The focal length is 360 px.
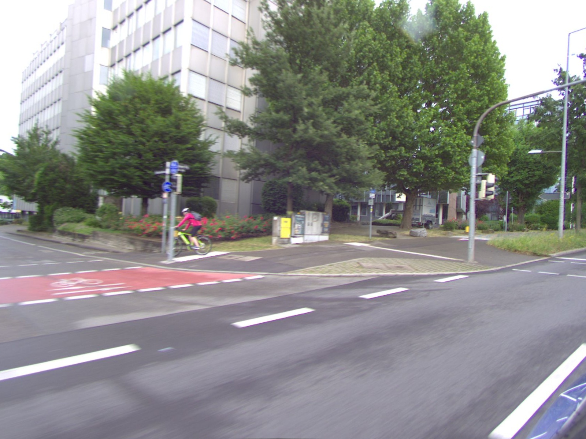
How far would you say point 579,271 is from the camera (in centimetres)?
1106

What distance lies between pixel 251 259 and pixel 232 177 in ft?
52.1

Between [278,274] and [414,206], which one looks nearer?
[278,274]

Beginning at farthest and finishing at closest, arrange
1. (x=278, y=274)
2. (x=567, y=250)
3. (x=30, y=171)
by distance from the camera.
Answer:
(x=30, y=171), (x=567, y=250), (x=278, y=274)

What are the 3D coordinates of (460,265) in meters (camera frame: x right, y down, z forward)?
(5.39, 1.41, 11.94)

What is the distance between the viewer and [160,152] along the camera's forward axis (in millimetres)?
17448

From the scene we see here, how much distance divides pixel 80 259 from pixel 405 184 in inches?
878

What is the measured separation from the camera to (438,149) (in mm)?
23414

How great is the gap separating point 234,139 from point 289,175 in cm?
1121

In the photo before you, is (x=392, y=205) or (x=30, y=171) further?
(x=392, y=205)

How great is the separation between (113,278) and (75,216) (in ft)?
69.0

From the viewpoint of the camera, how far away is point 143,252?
15.2m

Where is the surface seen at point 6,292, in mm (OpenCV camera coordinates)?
(-5690, 1401, 7033)

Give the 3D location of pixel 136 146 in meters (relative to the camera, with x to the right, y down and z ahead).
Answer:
(-7.40, -3.34, 16.88)

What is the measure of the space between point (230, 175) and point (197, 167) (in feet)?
27.3

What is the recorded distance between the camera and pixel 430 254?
14131 millimetres

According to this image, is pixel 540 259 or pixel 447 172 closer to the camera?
pixel 540 259

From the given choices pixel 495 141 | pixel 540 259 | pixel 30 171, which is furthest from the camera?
pixel 30 171

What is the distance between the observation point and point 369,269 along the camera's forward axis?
10416 millimetres

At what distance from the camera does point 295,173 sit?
16.5 metres

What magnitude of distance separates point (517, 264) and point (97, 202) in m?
28.0

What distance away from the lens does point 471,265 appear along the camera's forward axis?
11.8 metres

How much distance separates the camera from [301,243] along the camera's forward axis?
53.0 ft
